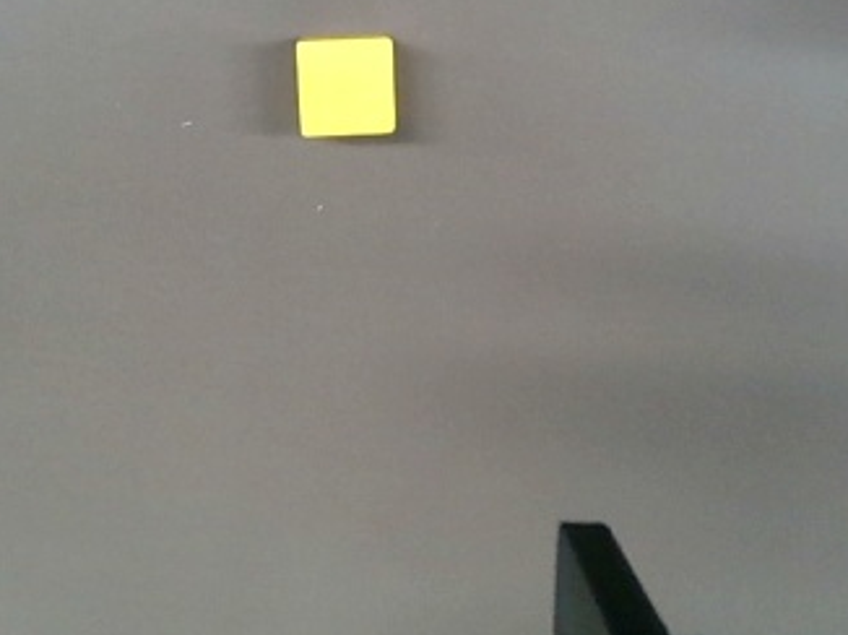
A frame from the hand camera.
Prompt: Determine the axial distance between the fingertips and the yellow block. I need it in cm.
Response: About 36.1 cm.

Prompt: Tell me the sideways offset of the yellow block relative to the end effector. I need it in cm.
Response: 1.8 cm to the right or so.

